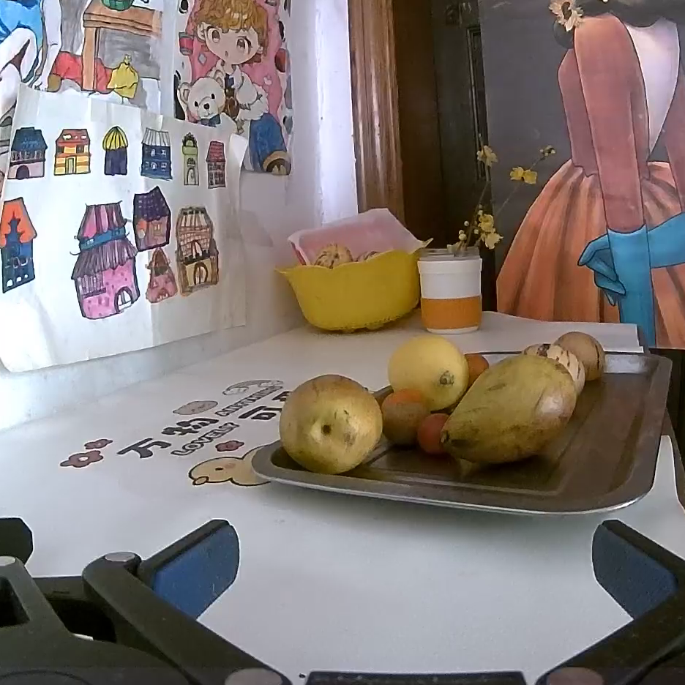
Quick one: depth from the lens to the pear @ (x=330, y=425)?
26 cm
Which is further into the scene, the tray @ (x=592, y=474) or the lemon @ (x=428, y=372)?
the lemon
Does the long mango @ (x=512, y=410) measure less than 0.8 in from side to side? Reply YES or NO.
NO
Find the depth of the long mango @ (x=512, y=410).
26 cm
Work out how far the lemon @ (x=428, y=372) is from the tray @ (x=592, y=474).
14 cm
